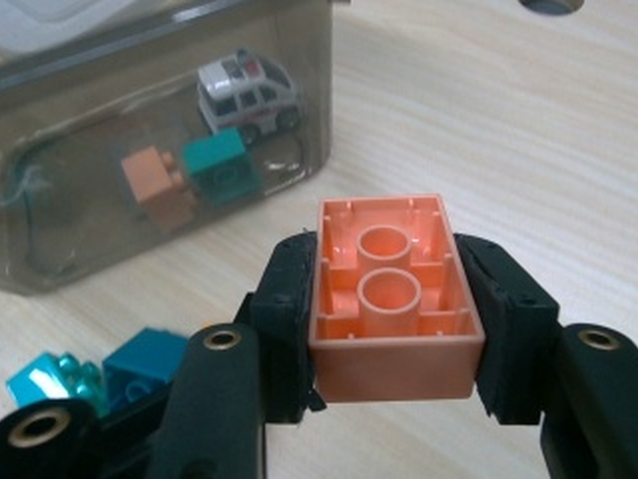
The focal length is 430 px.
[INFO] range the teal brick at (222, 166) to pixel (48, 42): 9.0 inches
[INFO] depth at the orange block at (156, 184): 8.0 inches
